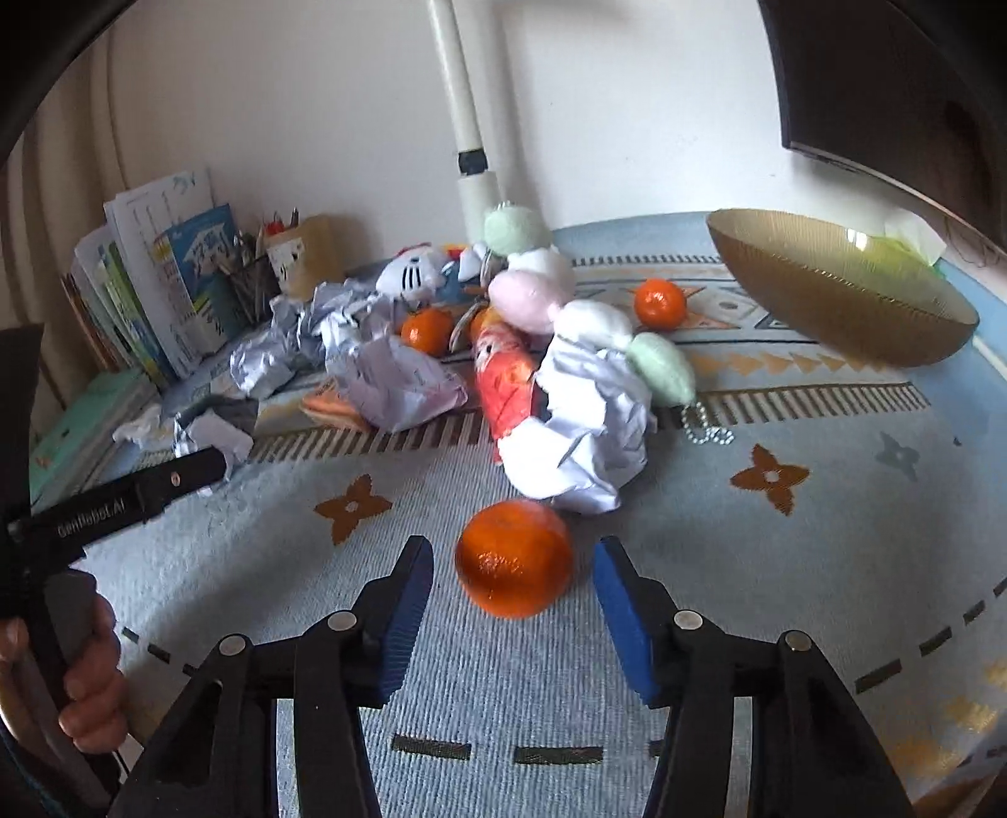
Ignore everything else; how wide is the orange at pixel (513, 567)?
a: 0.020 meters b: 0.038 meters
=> b
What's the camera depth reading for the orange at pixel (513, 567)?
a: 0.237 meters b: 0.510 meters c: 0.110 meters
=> c
